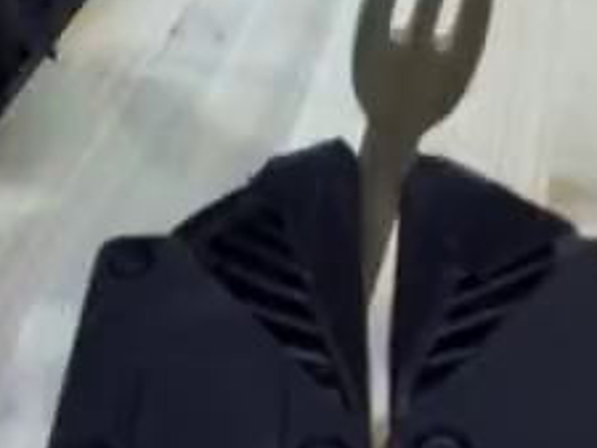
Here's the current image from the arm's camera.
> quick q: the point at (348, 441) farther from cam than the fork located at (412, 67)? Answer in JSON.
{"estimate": false}
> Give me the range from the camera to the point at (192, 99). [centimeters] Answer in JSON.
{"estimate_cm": 53.4}
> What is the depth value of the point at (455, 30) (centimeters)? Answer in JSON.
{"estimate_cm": 18.5}
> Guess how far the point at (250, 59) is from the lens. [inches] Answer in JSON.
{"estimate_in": 22.0}
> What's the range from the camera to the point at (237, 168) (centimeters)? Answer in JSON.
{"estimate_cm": 49.6}
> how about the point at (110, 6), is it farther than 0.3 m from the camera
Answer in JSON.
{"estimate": true}
